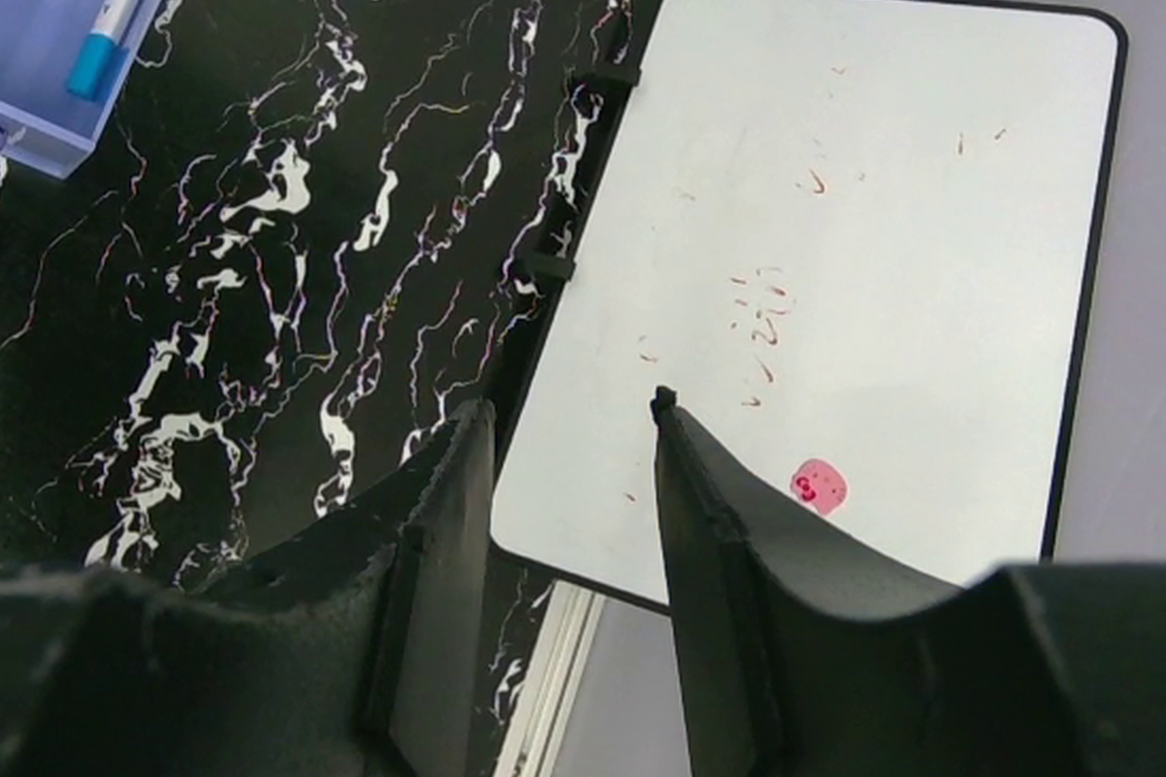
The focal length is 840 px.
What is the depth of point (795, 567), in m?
0.08
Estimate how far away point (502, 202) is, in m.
0.54
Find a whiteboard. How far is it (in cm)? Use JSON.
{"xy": [837, 236], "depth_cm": 49.8}
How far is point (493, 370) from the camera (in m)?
0.53
